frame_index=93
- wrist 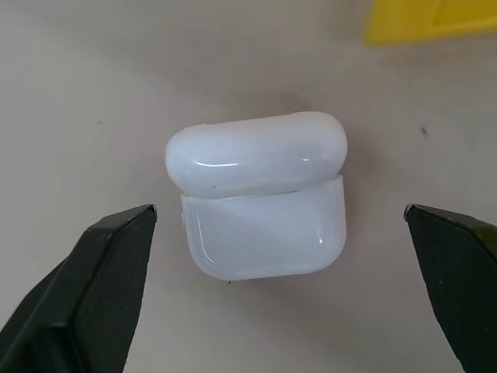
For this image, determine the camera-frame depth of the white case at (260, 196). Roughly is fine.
0.11 metres
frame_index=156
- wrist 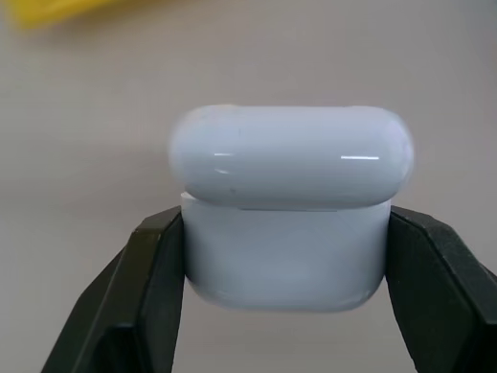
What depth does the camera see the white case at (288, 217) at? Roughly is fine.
0.09 metres
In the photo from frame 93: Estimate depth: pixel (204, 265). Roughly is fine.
0.11 metres
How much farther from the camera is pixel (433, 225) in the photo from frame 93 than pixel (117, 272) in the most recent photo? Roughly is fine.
0.02 metres
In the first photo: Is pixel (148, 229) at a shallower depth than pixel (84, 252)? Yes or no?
No
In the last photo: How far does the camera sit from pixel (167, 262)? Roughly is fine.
0.08 metres
